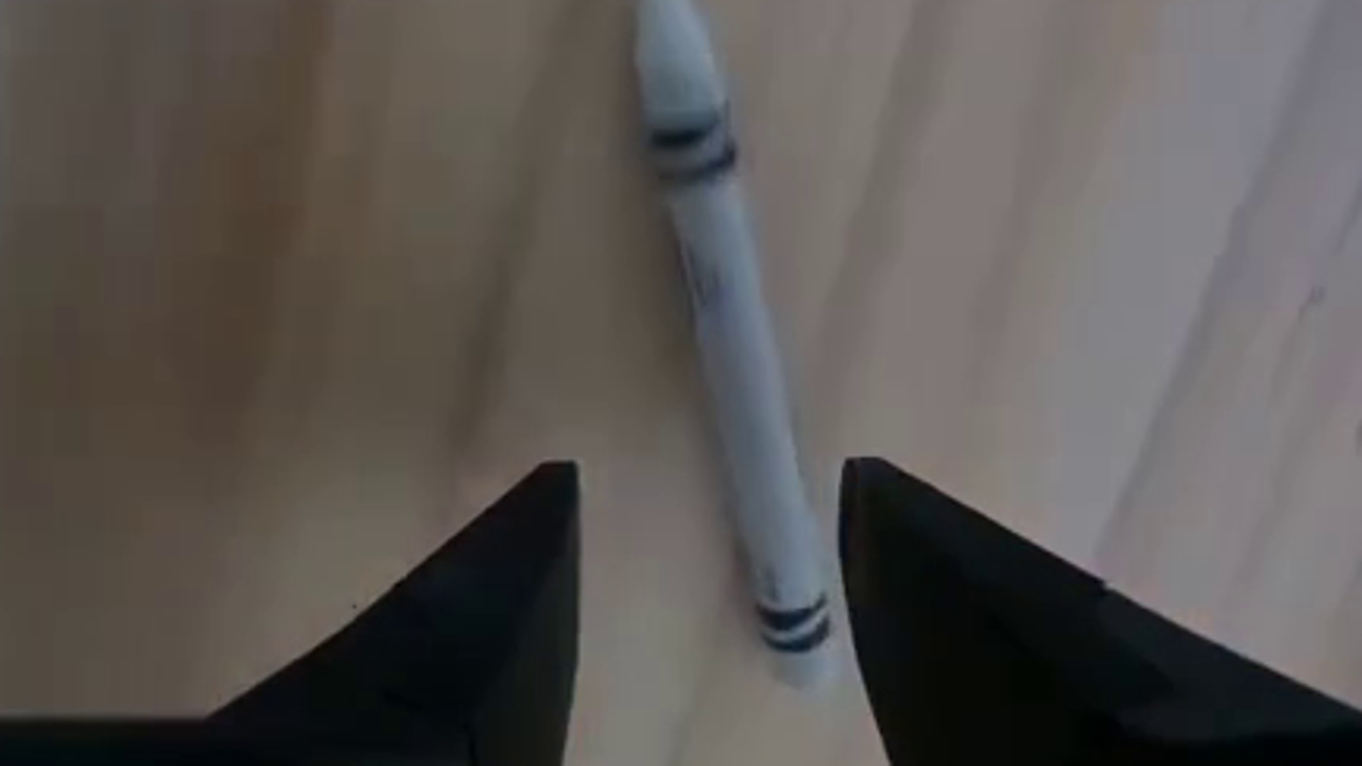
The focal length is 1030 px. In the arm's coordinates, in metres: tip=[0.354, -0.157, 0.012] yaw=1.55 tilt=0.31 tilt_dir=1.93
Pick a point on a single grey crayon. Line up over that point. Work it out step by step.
Single grey crayon: pixel (726, 313)
Where the gripper would land: (675, 455)
Error right in the picture ≈ 0.005 m
Error up in the picture ≈ 0.017 m
Picture right, in the arm's axes = (cos(yaw), sin(yaw)) = (cos(1.55), sin(1.55)) = (0.021, 1.000)
Picture up, in the arm's axes = (-sin(yaw), cos(yaw)) = (-1.000, 0.021)
Move = error right × picture right + error up × picture up = 0.005 × (0.021, 1.000) + 0.017 × (-1.000, 0.021) = (-0.017, 0.005) m
Goal = tip + move = (0.354, -0.157) + (-0.017, 0.005) = (0.337, -0.152) m
Distance to move = √((-0.017)² + 0.005²) = 0.018 m
Lined up before the move (within 0.02 m)? 0.018 < 0.02, so yes
